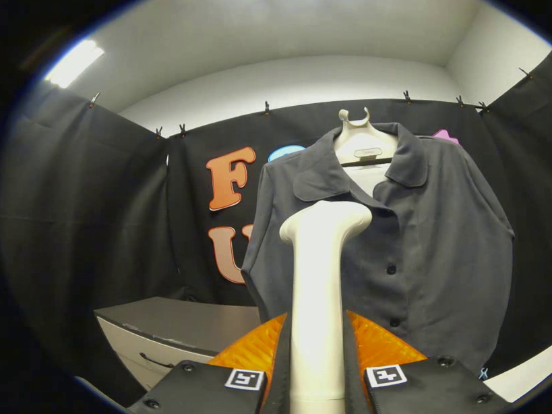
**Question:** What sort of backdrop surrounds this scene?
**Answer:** Black curtains hung with clips

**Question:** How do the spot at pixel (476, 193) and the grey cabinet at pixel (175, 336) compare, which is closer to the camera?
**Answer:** the spot at pixel (476, 193)

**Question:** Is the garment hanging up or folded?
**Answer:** It is hanging up on a pale hanger.

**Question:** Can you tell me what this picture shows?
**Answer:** A robot or gripper camera looks past a pale, rounded-top object toward a dark grey collared shirt on a hanger, with colourful letters on a black curtain and a low cabinet to the left.

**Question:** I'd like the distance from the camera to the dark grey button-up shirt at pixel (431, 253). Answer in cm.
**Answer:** 26.9 cm

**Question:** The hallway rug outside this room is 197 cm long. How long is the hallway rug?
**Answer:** 197 cm

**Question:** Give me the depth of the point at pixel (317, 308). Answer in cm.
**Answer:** 11.1 cm

